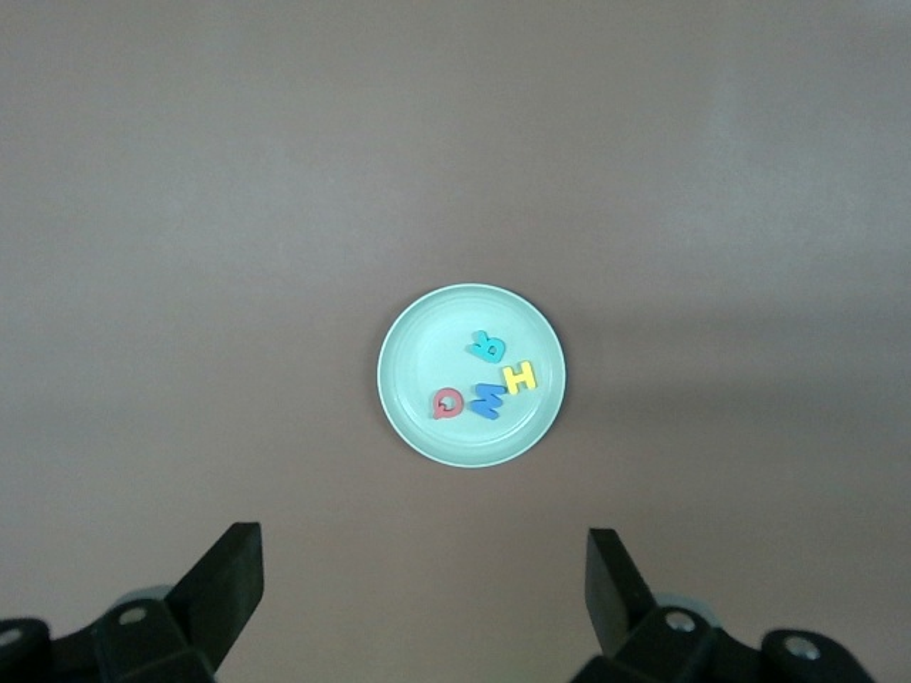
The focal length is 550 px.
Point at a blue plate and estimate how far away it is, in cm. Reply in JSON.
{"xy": [473, 366], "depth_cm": 60.6}
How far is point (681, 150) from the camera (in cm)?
57.3
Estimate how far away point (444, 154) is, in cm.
57.5
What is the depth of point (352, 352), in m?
0.608
